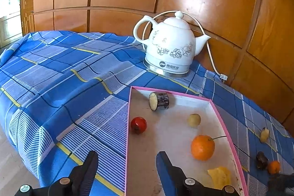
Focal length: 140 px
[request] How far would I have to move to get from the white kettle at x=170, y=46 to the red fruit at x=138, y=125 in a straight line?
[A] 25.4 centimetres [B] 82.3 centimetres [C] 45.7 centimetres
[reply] A
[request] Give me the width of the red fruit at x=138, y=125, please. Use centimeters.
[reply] 2.7 centimetres
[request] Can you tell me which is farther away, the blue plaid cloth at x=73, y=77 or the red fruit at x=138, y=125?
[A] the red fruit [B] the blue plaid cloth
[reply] B
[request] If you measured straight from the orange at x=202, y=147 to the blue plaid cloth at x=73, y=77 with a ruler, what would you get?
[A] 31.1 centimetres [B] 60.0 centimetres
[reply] A
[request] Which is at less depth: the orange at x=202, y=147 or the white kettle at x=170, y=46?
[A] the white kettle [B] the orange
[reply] B
